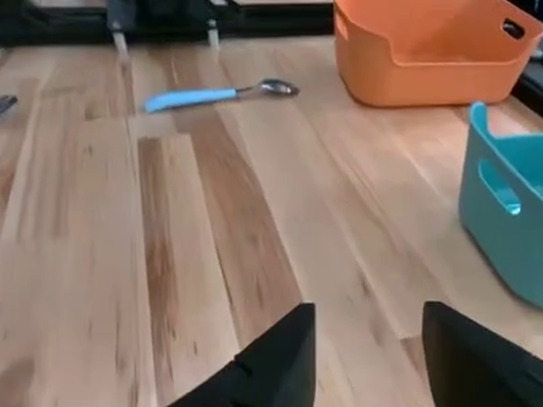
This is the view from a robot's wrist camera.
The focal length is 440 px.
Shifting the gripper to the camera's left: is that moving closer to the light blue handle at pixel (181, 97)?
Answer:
yes
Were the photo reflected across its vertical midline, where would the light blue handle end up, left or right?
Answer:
right
